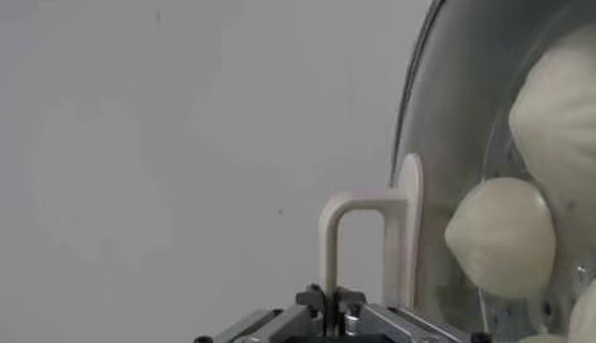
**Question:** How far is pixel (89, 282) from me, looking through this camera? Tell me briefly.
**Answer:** Somewhere near 20.8 inches.

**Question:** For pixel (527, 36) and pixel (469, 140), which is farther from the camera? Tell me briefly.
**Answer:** I think pixel (469, 140).

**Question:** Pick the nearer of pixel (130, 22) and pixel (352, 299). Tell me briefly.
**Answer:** The closer one is pixel (352, 299).

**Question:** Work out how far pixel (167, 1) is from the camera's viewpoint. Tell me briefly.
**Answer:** The camera is 19.0 inches from pixel (167, 1).

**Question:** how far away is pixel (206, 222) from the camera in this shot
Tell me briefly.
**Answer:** It's 20.4 inches away.

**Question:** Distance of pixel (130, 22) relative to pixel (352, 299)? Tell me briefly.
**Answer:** approx 16.3 inches

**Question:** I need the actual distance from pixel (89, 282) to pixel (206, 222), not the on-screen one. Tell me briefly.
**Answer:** Best guess: 6.8 inches.

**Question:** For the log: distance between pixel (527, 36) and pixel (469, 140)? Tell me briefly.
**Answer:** Around 3.4 inches.

